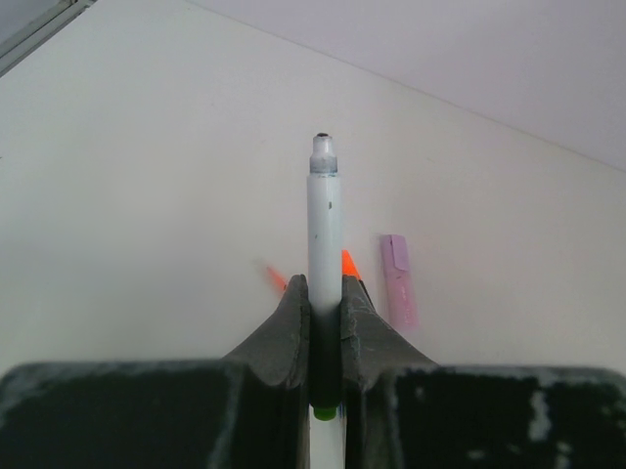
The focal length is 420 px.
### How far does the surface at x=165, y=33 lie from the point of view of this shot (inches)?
20.9 in

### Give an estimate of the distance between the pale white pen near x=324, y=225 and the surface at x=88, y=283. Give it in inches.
9.9 in

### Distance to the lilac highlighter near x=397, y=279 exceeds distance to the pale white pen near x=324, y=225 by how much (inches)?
10.7 in

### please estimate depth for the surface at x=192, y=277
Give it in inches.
12.8 in

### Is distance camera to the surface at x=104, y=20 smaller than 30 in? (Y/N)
Y

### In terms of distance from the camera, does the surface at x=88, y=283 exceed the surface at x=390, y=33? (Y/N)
N

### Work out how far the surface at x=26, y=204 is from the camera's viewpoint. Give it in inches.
12.6 in

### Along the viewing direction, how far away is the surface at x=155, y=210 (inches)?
13.9 in

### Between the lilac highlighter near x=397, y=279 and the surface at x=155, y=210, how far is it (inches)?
8.5 in

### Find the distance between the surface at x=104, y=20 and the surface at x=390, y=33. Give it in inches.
14.5 in

